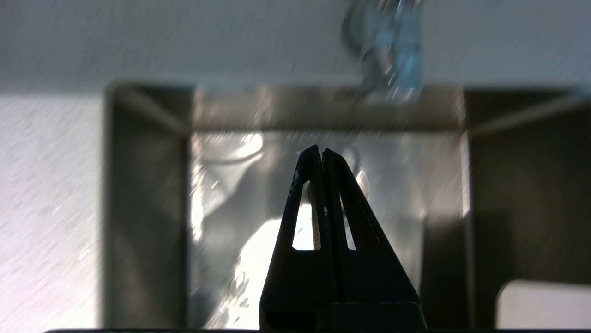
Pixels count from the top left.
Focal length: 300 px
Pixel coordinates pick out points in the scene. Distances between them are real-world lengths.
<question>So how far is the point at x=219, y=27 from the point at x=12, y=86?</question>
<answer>206 mm.</answer>
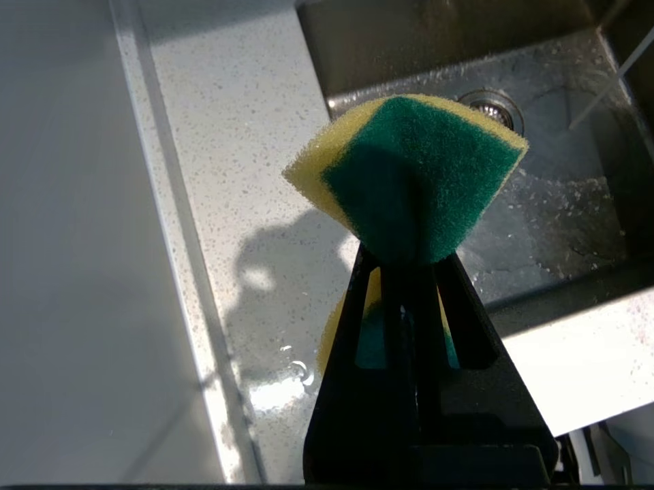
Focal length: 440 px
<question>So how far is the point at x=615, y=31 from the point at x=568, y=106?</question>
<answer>132 mm.</answer>
